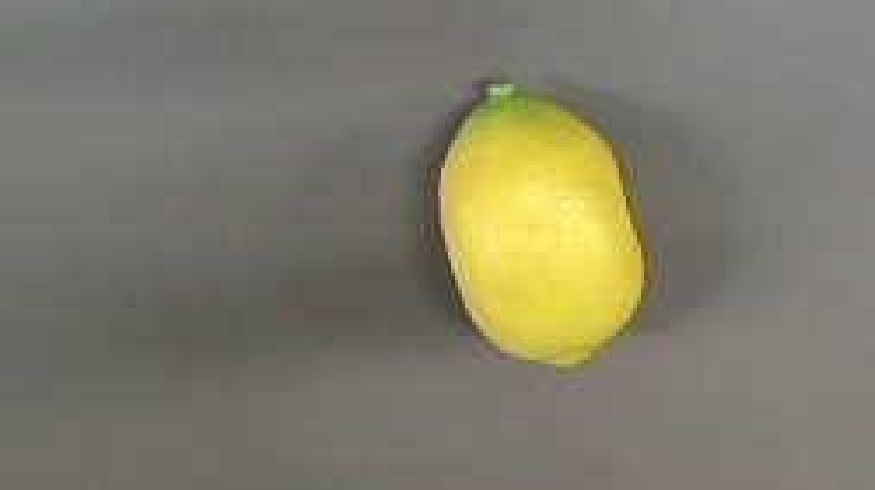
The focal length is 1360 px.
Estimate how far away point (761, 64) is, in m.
0.451
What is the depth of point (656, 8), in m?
0.447
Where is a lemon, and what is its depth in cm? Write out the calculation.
Pixel: (537, 229)
Opposite edges: (500, 86), (573, 364)
Apparent size = √((573 - 500)² + (364 - 86)²) = 287 px
True size ≈ 9.2 cm
Distance = focal length · true size / apparent size = 1360 · 9.2 / 287 = 43.6 cm
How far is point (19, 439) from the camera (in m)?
0.481
